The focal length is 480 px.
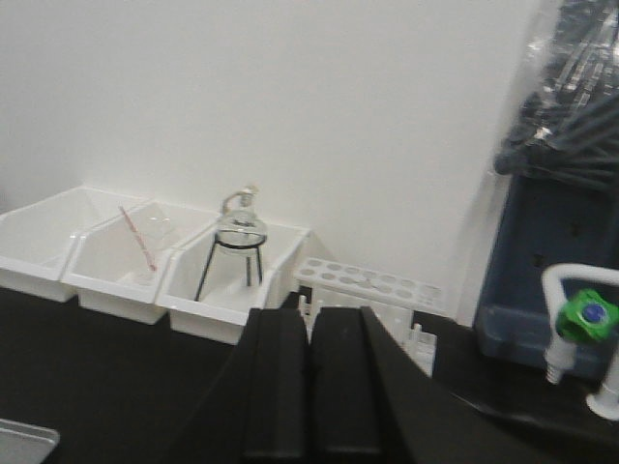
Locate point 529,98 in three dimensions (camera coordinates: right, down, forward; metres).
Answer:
(0.288, -0.157, 0.631)

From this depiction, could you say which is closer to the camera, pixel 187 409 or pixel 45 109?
pixel 187 409

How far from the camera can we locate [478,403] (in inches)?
24.53

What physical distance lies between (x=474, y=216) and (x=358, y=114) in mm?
242

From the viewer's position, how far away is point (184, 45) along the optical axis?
0.788 meters

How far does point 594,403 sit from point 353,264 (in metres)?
0.395

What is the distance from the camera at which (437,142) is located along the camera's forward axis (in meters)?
0.736

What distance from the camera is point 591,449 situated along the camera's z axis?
0.568m

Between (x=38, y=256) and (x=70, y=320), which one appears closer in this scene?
(x=70, y=320)

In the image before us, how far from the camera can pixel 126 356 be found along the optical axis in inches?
25.43

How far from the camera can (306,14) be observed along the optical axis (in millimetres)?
723

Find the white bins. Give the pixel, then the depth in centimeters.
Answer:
(117, 272), 80.2 centimeters

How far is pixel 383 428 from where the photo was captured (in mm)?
77

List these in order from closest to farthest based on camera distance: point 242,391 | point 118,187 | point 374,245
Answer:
point 242,391
point 374,245
point 118,187

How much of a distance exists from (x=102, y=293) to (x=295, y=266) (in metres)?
0.297

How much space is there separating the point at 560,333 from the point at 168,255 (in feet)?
1.659

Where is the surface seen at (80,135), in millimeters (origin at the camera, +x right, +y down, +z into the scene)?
(-424, -153, 899)

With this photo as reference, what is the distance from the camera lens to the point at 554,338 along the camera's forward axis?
476 millimetres
